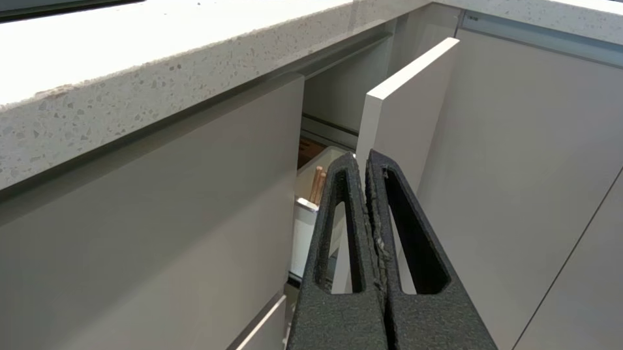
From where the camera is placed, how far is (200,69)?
29.1 cm

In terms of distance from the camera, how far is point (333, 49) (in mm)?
504

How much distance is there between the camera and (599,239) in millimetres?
725

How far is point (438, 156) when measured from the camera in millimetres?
806

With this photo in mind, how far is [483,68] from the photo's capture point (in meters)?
0.686

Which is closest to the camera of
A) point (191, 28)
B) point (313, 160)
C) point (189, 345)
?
point (191, 28)

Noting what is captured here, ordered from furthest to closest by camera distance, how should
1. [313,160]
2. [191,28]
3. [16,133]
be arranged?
1. [313,160]
2. [191,28]
3. [16,133]

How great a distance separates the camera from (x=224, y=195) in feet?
1.351

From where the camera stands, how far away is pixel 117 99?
246mm

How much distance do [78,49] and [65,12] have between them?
0.080m

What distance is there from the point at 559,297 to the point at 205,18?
2.723ft

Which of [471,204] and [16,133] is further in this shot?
[471,204]

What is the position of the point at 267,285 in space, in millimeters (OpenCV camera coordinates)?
(-62, 149, 578)

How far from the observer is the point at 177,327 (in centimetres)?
42.9

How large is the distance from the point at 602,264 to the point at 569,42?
40.7 centimetres

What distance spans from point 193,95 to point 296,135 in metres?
0.220

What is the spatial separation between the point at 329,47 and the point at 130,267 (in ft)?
1.024

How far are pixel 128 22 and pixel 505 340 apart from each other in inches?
38.41

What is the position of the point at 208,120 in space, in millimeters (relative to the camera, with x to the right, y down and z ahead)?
(-85, -45, 353)

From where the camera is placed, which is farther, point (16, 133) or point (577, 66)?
point (577, 66)

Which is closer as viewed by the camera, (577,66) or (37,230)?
(37,230)

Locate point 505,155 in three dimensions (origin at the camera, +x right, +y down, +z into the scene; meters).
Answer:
(0.338, -0.034, 0.739)

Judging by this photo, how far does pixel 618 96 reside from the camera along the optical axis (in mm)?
610
